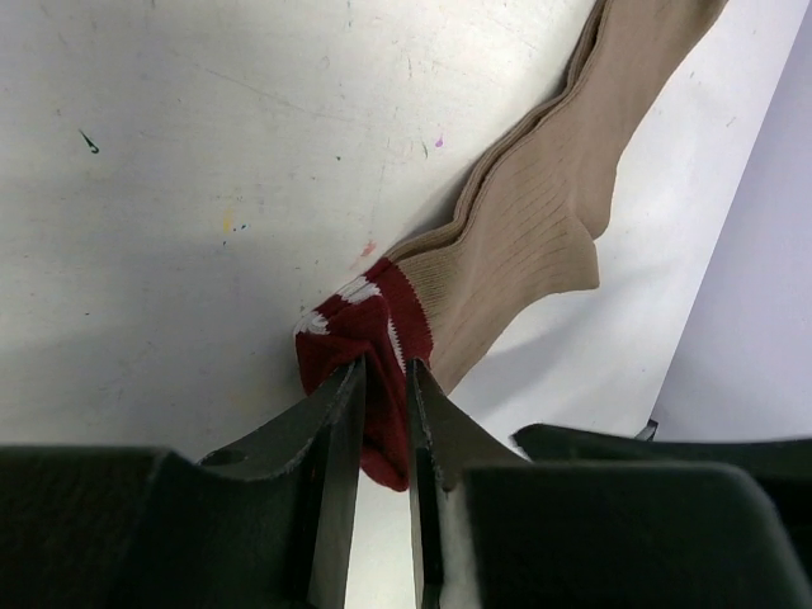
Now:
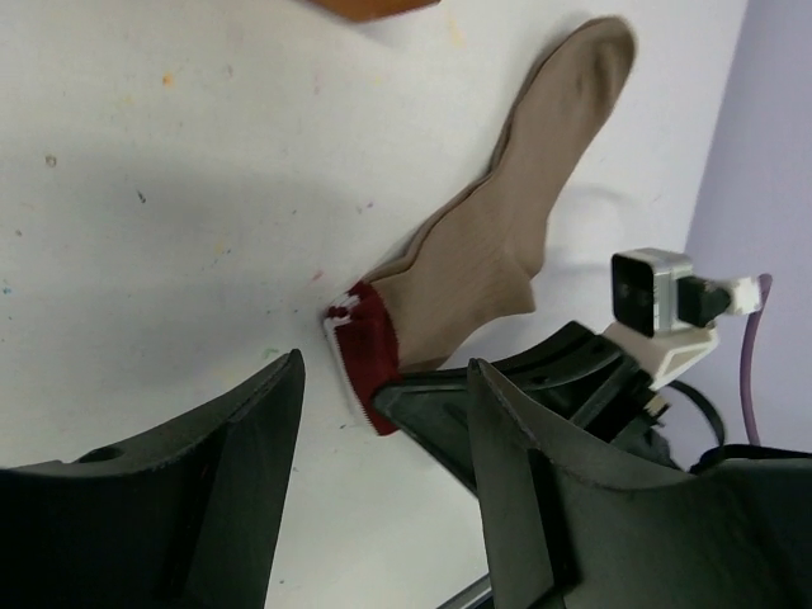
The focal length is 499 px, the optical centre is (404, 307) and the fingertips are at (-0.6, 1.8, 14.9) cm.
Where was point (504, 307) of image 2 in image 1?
[561, 282]
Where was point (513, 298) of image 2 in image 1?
[574, 270]
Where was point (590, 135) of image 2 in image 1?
[682, 53]
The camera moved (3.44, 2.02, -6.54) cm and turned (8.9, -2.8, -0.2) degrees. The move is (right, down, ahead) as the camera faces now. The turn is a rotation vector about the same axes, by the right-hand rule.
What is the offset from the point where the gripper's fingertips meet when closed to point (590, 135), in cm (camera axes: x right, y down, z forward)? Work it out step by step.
Same point in image 1: (682, 53)
Lens distortion: small
With the camera's turn undone = (682, 53) rotated by (-8.9, 2.8, 0.2) degrees = (696, 140)
Parallax in x = 696 - 590 = 106 px
Pixels from centre = 696 - 404 = 292 px
Depth = (focal length * move right - pixels from centre * move ahead) / parallax = (499 * 3.44 - 292 * (-6.54)) / 106 = (1716.56 - (-1909.68)) / 106 = 3626.24 / 106 = 34.2 cm
Right of the camera ~ 12.9 cm
Down from the camera ~ -12.0 cm
From the fingertips = (right, down, depth) - fingertips = (12.9, -12.0, 34.2) - (-0.6, 1.8, 14.9) = (13.5, -13.8, 19.3) cm
Between the fingers? no
